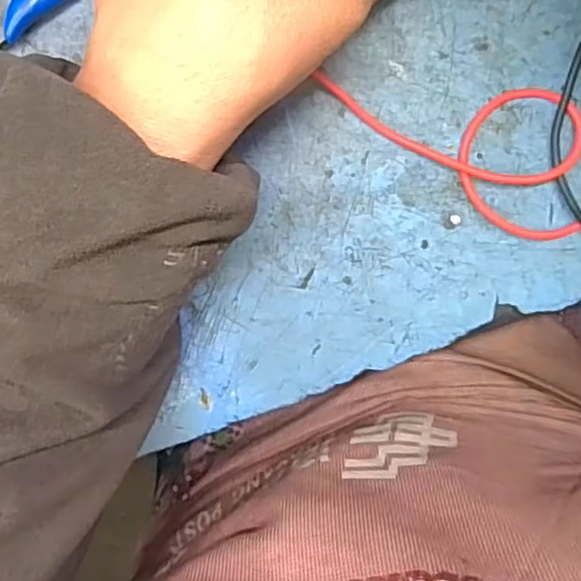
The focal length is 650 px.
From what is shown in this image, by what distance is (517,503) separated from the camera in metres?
0.271

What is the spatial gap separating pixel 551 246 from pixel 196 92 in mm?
163

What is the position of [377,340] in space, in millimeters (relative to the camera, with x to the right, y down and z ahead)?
(34, 17, 279)

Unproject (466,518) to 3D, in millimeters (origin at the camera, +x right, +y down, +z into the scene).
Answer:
(61, 77, 262)

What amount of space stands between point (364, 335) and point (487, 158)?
3.42 inches

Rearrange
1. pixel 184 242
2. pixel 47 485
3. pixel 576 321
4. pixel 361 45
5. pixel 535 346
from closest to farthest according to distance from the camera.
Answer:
1. pixel 184 242
2. pixel 47 485
3. pixel 361 45
4. pixel 535 346
5. pixel 576 321

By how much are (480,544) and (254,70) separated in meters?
0.178

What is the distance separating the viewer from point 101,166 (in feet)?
0.546

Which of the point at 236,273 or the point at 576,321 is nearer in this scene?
the point at 236,273

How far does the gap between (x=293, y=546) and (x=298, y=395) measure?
0.054 meters

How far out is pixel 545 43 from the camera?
0.845 feet

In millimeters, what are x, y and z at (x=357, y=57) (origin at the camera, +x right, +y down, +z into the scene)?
(27, -96, 256)

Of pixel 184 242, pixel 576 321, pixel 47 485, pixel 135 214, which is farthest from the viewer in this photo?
pixel 576 321

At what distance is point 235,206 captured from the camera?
187 mm

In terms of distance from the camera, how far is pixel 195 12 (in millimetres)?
177

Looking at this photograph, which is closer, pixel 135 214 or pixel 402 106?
pixel 135 214

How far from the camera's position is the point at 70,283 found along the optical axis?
180mm

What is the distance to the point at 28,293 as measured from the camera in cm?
17.8

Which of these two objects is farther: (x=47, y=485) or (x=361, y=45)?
(x=361, y=45)

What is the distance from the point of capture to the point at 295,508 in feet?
0.898

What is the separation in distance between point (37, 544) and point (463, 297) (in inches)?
7.10

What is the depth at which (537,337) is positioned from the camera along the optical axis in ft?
1.268

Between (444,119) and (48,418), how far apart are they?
0.184 m
